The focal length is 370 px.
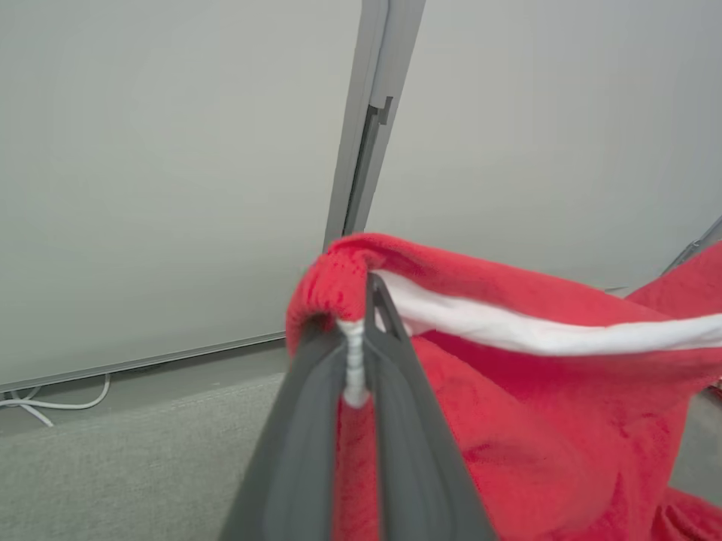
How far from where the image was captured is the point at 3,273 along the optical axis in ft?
1.52

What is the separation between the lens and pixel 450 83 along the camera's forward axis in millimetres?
459

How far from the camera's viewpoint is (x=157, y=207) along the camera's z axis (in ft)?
1.52

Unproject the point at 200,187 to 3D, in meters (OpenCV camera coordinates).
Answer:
(-0.201, -0.105, 0.461)

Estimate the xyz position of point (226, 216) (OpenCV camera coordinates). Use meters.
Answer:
(-0.183, -0.075, 0.501)

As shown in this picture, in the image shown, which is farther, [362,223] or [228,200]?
[362,223]

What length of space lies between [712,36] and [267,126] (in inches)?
26.62

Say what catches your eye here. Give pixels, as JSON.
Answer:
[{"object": "red fleecy garment", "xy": [522, 421]}]

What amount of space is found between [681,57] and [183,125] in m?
0.71

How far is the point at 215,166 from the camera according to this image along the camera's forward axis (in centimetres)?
44.8

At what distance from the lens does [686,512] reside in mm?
258

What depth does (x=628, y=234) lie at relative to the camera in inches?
32.92

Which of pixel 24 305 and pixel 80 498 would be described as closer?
pixel 80 498

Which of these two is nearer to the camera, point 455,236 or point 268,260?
point 268,260

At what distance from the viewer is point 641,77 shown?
53.6 centimetres

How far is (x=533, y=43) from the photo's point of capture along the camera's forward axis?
45.2cm

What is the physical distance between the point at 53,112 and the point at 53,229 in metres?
0.15

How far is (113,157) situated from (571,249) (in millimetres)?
847
